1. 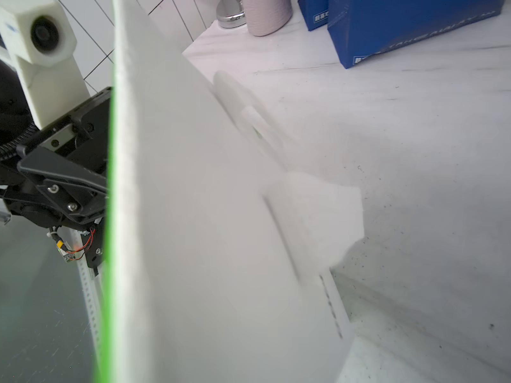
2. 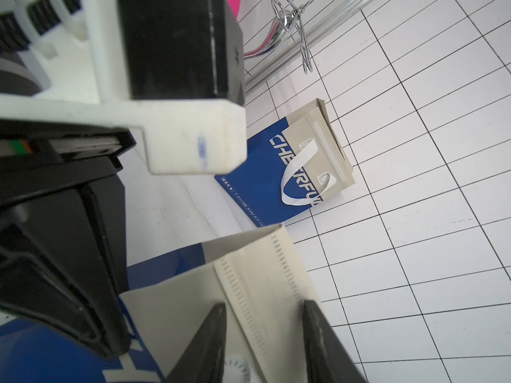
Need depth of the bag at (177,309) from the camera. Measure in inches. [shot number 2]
About 3.9 in
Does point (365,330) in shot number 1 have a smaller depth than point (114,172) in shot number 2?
No
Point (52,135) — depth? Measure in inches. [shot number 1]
About 6.1 in
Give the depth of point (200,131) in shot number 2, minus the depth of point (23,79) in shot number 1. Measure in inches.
-2.6 in
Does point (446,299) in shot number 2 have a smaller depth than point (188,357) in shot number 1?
No
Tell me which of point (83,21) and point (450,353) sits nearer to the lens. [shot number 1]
Point (450,353)
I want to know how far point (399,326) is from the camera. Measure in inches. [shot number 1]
About 9.0 in
